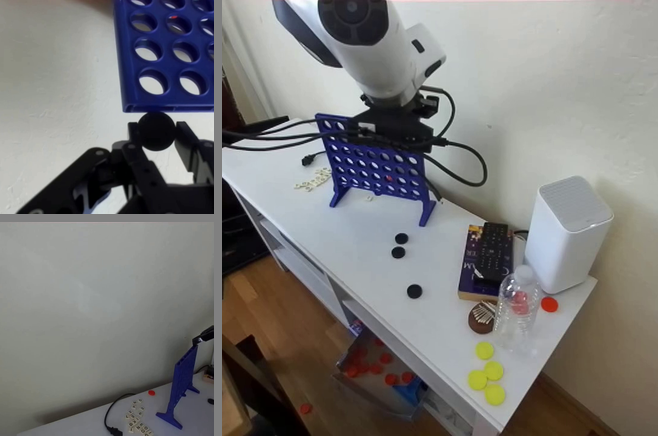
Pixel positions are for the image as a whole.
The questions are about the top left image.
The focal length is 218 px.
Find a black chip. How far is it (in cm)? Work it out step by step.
Position in the image: (156, 137)
Edges: (155, 112), (158, 150)
Apparent size = √((158 − 155)² + (150 − 112)²) = 38 px
True size ≈ 2.9 cm
Depth = focal length × true size ÷ apparent size = 218 × 2.9 ÷ 38 = 16.6 cm
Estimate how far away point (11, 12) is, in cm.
29.1
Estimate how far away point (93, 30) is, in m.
0.36
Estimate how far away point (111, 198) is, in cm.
28.6
